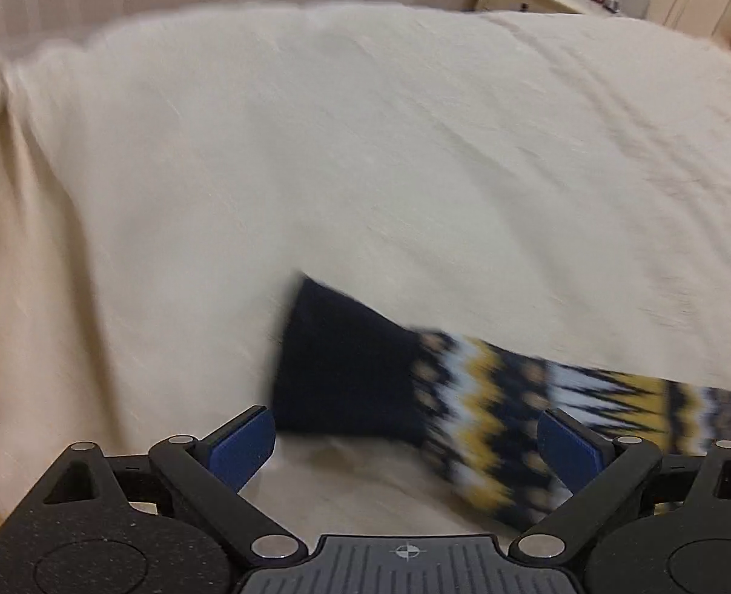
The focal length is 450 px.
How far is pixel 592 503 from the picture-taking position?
67 millimetres

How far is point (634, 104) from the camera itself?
17.44 inches

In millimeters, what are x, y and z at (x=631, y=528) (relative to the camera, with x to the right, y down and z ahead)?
(42, 37, 57)

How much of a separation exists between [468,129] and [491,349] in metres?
0.192

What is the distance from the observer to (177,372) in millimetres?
195

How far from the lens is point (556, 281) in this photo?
256mm

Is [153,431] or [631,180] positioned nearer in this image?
[153,431]

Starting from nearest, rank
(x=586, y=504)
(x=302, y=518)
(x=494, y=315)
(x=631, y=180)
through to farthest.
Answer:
(x=586, y=504) → (x=302, y=518) → (x=494, y=315) → (x=631, y=180)

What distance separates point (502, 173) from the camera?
30.9 cm

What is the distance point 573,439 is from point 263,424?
3.47 inches

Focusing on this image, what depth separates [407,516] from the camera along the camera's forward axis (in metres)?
0.180

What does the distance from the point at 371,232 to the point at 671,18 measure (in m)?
1.627

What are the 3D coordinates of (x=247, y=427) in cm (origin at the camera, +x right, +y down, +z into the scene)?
(-3.3, 3.6, 11.9)

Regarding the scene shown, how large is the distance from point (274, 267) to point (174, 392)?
0.084m

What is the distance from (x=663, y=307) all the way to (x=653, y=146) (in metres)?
0.238

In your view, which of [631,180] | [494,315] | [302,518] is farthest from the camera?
[631,180]

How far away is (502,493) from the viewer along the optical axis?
0.181 meters

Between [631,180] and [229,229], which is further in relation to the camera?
[631,180]

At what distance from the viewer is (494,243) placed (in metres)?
0.270

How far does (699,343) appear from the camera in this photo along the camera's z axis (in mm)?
245

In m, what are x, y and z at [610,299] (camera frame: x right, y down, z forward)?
(0.154, 0.000, 0.255)

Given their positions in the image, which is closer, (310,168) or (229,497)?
(229,497)

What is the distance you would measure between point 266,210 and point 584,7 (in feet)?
5.047
